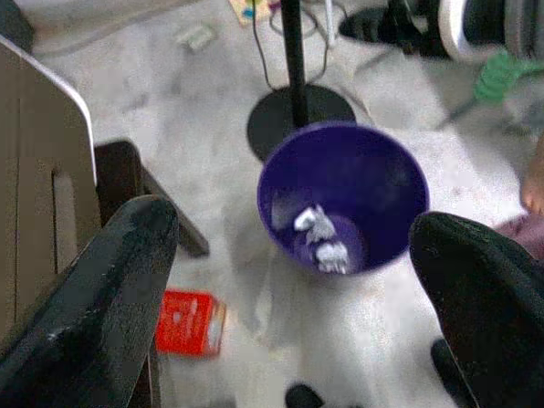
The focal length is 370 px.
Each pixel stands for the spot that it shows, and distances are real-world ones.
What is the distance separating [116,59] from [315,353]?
3.320 feet

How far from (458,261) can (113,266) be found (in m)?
0.070

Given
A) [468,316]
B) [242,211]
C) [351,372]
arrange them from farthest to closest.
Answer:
[242,211] → [351,372] → [468,316]

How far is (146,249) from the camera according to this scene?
0.076 meters

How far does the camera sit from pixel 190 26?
1163 millimetres

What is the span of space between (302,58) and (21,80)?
575mm

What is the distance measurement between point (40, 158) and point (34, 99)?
0.200 ft

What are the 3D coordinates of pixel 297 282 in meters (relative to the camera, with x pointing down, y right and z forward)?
(0.171, 0.054, 0.810)

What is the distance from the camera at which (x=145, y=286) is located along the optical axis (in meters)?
0.078

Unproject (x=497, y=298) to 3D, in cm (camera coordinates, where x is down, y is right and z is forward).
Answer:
(1.7, 4.1, 6.8)

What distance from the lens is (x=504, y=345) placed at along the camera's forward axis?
0.066m

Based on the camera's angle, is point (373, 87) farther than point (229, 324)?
Yes

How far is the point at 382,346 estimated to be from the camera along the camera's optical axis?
0.739m

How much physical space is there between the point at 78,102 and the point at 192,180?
54.9cm

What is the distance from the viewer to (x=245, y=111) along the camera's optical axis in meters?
1.002

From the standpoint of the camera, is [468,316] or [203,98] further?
[203,98]

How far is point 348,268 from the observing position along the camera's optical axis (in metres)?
0.785

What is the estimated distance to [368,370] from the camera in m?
0.725

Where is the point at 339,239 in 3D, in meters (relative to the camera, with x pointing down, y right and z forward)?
(0.079, 0.147, 0.821)

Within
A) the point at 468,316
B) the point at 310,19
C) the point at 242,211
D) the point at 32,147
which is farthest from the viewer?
the point at 310,19

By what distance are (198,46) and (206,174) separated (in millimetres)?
446

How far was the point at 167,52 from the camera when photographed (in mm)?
1124

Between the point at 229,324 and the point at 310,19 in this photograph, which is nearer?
the point at 229,324
